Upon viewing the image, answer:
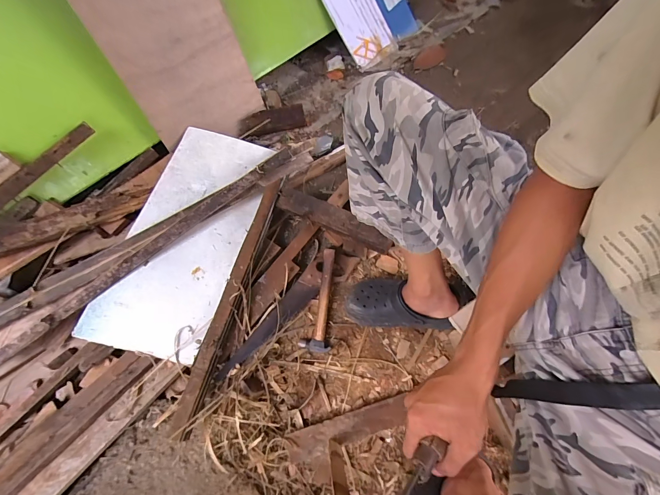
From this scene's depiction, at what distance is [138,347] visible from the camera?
28.27 inches

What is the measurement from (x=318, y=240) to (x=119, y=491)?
0.705 metres

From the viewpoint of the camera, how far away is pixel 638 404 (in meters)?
0.311

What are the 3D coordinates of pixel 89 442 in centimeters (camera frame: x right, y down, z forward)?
(-51.3, 41.5, 68.8)

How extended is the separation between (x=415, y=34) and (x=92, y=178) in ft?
3.936

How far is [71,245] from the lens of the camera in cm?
85.0

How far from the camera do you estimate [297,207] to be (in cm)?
82.6

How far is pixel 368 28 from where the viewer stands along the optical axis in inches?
44.39

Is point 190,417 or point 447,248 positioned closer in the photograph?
point 447,248

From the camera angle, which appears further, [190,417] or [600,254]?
[190,417]

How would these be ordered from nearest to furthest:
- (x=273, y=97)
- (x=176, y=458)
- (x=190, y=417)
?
1. (x=190, y=417)
2. (x=176, y=458)
3. (x=273, y=97)

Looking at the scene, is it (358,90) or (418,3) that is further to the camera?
(418,3)

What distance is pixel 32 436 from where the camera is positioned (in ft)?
2.220

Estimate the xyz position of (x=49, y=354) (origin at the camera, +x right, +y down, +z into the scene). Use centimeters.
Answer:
(-66.9, 25.6, 77.0)

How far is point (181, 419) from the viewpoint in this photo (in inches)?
24.81

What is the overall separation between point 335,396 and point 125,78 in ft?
2.987

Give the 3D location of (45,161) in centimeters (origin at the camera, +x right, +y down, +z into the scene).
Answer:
(-69.3, -20.9, 78.8)

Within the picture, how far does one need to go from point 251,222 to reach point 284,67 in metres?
0.599

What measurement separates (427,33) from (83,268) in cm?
135.9

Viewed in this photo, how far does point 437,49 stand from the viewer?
1167 millimetres

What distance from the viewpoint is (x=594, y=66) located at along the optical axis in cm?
28.2

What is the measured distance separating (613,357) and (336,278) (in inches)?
21.88

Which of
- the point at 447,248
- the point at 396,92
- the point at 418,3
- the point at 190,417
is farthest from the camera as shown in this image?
the point at 418,3
